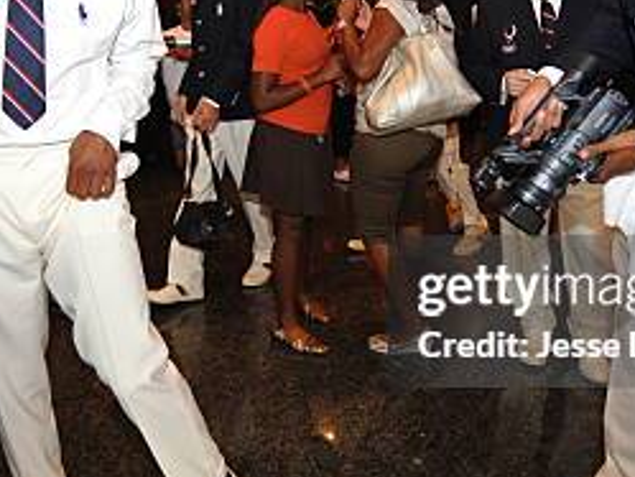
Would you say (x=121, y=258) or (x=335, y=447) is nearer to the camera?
(x=121, y=258)

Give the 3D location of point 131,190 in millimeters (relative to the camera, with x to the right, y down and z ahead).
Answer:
(-1521, -404, 5168)

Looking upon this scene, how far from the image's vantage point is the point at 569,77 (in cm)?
152

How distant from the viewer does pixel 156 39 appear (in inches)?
62.7

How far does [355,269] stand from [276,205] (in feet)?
3.94

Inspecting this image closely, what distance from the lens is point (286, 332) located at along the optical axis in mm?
2829

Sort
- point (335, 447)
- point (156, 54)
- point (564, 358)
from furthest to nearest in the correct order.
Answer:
point (564, 358)
point (335, 447)
point (156, 54)

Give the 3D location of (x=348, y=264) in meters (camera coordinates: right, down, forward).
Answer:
(0.15, 0.12, 3.78)

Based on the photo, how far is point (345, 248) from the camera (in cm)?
400

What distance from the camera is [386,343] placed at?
2867 millimetres

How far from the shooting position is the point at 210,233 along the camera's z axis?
8.54 feet

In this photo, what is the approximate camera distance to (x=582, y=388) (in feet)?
8.69

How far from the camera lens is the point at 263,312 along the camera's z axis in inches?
124

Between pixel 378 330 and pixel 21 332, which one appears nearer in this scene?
pixel 21 332

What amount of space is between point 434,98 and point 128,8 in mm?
1212

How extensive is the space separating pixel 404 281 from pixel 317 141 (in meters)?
0.72

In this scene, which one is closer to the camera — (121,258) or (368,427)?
(121,258)

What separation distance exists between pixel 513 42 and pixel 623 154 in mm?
1255

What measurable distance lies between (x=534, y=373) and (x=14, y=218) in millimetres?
2078

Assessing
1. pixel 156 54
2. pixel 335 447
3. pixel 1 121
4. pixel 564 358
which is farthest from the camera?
pixel 564 358

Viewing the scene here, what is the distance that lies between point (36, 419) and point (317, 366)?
135 cm

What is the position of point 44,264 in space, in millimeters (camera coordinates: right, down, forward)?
(-627, 54, 1463)

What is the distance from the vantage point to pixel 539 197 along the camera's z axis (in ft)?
4.57
